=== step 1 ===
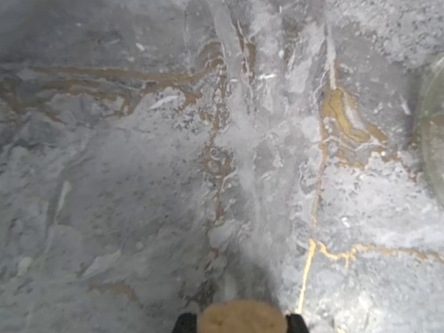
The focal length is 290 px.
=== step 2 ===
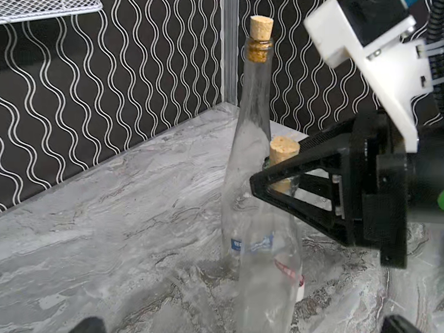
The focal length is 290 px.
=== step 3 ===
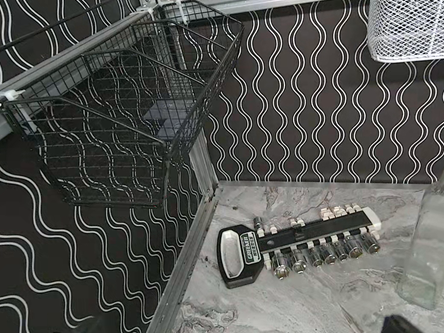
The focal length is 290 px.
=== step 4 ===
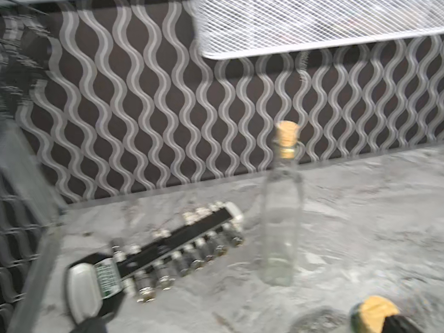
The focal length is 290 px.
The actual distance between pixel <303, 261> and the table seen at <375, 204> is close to 207 millimeters.
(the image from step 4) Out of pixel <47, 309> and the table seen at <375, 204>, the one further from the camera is the table seen at <375, 204>.
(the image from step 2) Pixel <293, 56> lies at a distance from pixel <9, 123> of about 653 millimeters.
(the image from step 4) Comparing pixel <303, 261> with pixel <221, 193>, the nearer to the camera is pixel <303, 261>.
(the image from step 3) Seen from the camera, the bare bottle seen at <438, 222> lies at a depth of 324 millimeters.
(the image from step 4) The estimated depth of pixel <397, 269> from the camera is 467 millimeters.
